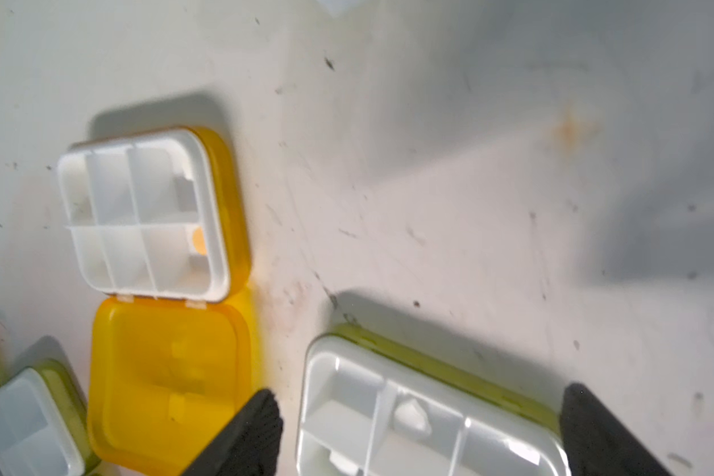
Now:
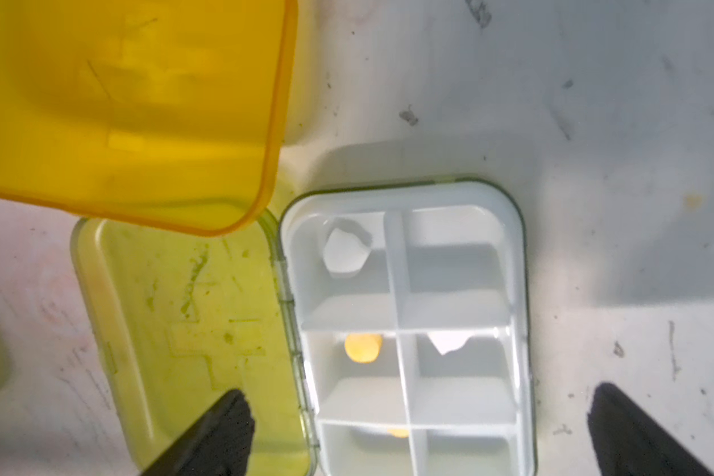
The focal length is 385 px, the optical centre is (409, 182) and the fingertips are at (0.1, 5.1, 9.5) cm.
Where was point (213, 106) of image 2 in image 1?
[217, 385]
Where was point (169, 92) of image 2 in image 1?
[197, 372]
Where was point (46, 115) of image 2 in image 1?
[141, 389]
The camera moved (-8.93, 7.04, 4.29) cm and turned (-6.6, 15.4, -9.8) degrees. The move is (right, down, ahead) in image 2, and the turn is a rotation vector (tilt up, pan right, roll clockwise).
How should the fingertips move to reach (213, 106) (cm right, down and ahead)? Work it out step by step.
Match in image 1: (217, 385)
Lens distortion: small, but non-square pixels can throw off triangulation
Depth ≈ 11.1 cm
Right of the camera ≈ -5.7 cm
Down from the camera ≈ -2.0 cm
From the fingertips = (right, down, depth) - fingertips = (-5.7, -2.0, 11.1) - (0.1, 5.1, 9.5) = (-5.8, -7.1, 1.6) cm
Between the fingers? no
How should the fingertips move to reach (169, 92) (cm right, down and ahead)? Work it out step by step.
Match in image 1: (197, 372)
Lens distortion: small, but non-square pixels can throw off triangulation
Depth ≈ 11.5 cm
Right of the camera ≈ -7.2 cm
Down from the camera ≈ -2.5 cm
From the fingertips = (right, down, depth) - fingertips = (-7.2, -2.5, 11.5) - (0.1, 5.1, 9.5) = (-7.3, -7.6, 2.0) cm
Between the fingers? no
